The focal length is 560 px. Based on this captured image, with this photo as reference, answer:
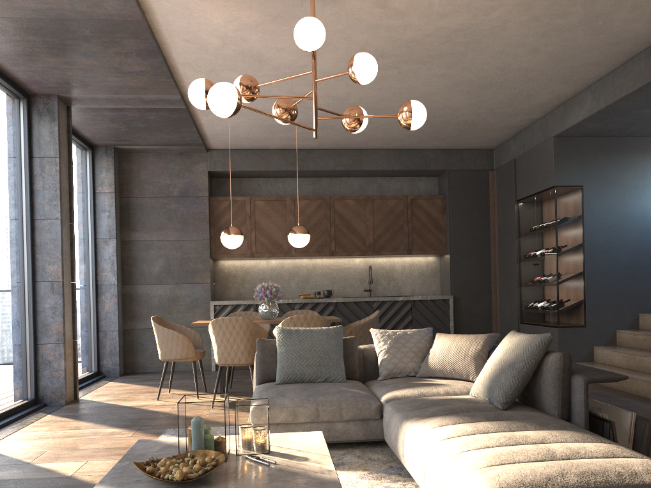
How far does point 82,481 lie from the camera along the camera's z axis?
3.07m

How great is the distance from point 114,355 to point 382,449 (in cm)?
487

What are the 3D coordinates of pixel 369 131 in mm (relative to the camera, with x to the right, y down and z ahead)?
(553, -1410, 7285)

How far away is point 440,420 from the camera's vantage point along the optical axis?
2.78 meters

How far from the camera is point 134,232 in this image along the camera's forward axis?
305 inches

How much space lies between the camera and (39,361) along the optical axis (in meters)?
5.37

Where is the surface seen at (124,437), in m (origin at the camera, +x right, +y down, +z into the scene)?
(-1.48, 1.42, 4.04)

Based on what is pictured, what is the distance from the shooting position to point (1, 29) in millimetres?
4280

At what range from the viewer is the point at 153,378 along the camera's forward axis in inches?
277

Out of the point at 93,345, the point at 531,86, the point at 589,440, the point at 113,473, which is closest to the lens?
the point at 113,473

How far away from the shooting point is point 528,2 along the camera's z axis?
4.18 metres

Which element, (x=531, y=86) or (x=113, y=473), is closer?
(x=113, y=473)

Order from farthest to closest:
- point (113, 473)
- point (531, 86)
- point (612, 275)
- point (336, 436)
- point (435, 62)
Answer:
1. point (612, 275)
2. point (531, 86)
3. point (435, 62)
4. point (336, 436)
5. point (113, 473)

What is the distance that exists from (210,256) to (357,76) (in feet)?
15.6

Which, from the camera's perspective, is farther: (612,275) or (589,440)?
(612,275)

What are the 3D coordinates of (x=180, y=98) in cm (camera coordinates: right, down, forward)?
(-144, -144, 579)

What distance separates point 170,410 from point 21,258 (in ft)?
6.58

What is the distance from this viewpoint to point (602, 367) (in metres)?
5.95

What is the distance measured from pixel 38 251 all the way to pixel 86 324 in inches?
70.5

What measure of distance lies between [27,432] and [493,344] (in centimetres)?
364

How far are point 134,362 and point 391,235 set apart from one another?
4006 millimetres

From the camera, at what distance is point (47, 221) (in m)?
5.49

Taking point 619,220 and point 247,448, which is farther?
point 619,220
